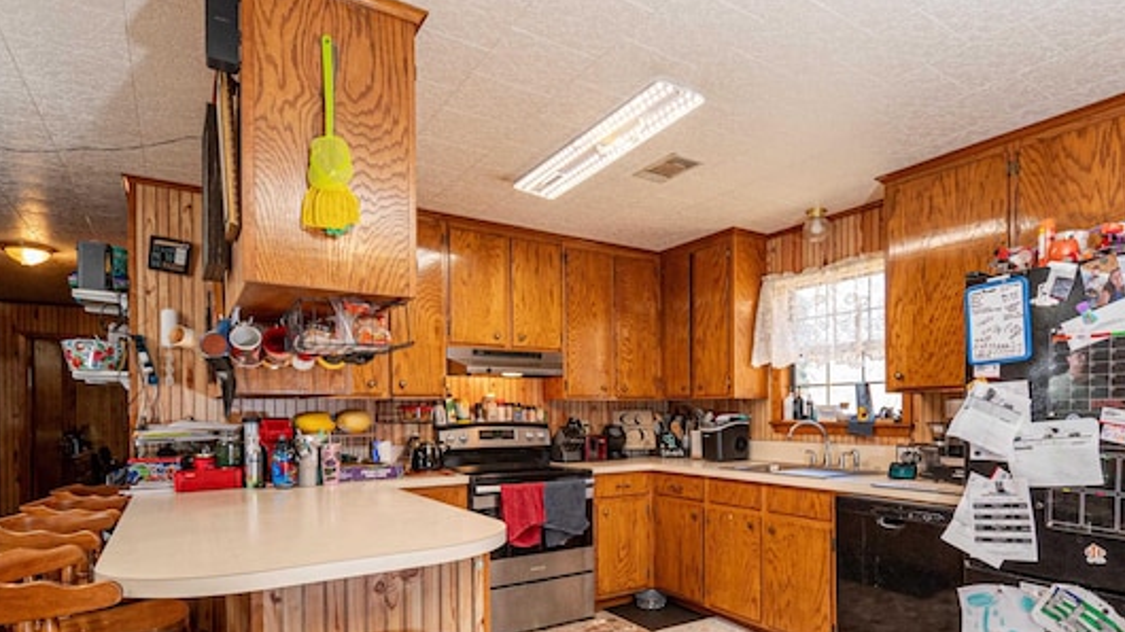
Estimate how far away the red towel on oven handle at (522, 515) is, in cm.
381.8
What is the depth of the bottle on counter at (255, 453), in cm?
301.2
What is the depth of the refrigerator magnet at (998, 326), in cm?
243.4
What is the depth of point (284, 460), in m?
3.072
